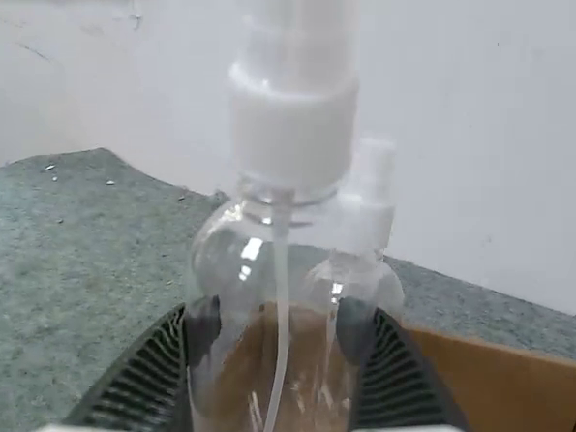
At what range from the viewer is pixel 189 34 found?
1.491ft

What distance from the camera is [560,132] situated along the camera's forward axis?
0.975ft

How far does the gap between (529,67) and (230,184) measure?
30.3cm

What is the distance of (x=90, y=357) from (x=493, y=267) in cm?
29.8

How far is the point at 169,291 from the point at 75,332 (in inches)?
2.74

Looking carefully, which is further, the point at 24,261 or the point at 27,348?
the point at 24,261

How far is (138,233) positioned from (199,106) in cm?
15.8

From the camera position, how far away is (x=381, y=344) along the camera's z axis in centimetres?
10.2

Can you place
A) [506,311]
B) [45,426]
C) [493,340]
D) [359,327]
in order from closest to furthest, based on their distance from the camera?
[359,327], [45,426], [493,340], [506,311]

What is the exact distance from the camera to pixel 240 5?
1.341 feet

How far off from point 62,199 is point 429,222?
378 millimetres

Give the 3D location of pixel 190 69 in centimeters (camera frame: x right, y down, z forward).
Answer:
(-10.4, -15.6, 46.8)

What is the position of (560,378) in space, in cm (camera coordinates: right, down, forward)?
(12.5, 7.4, 19.8)

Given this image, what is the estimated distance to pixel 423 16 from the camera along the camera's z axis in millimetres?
324

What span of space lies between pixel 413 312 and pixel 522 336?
0.07m

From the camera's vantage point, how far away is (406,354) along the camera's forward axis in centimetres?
9.7

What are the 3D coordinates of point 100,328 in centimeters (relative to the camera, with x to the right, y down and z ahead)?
(-12.0, 7.2, 28.1)

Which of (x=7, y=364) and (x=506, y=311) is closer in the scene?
(x=7, y=364)

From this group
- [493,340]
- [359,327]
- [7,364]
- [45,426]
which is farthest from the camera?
[493,340]

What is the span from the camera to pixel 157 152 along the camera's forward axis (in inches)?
21.28

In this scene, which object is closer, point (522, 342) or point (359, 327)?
point (359, 327)

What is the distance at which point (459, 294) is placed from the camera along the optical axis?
0.35 metres

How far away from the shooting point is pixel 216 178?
1.625ft
